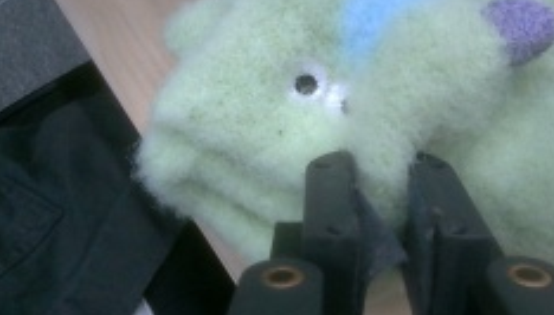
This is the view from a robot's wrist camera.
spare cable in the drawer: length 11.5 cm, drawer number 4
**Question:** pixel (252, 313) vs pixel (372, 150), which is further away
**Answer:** Pixel (372, 150).

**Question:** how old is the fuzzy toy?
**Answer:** Can't tell its age from a photo.

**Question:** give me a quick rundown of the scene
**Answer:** A fuzzy pale green plush toy with blue and purple patches fills most of the view, with black gripper jaws reaching in from the bottom. It's on a light wood-look surface. There's dark fabric off to the left and a bit of grey at the top left corner.

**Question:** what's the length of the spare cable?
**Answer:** The spare cable is 11.5 cm long.

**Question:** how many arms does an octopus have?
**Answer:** An octopus has eight arms.

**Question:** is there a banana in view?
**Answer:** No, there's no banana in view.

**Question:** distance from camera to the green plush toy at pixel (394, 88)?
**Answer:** 10.0 cm from the camera.

